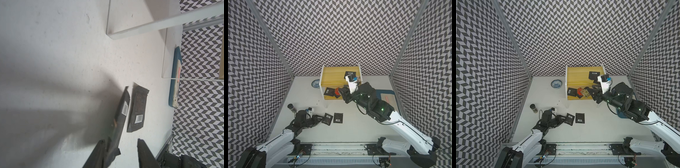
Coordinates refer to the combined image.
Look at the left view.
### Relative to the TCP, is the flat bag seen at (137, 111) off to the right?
Yep

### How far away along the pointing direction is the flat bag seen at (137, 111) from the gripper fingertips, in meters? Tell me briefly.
Around 0.10 m to go.

